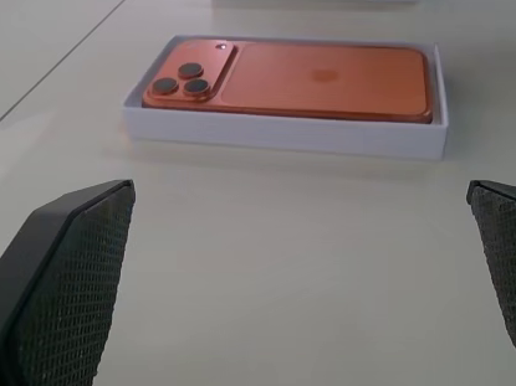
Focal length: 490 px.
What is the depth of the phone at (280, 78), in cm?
28.2
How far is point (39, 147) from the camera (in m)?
0.30
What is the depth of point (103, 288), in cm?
8.4
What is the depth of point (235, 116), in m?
0.26
